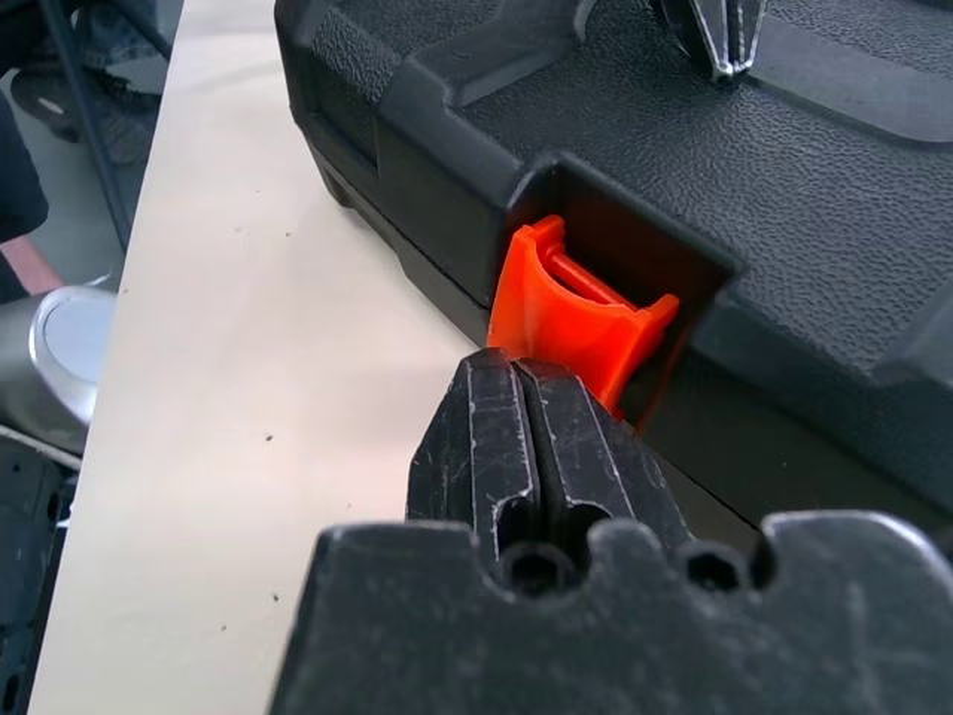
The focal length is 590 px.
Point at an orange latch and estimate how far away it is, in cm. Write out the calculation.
Pixel: (574, 319)
Endpoints: (502, 269), (653, 353)
Size in the image = √((653 - 502)² + (353 - 269)²) = 173 px
Actual size ≈ 2.9 cm
Distance from the camera = focal length · actual size / size in the image = 590 · 2.9 / 173 = 9.9 cm
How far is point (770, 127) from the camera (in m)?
0.10
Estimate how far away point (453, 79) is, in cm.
11.2
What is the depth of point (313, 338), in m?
0.16
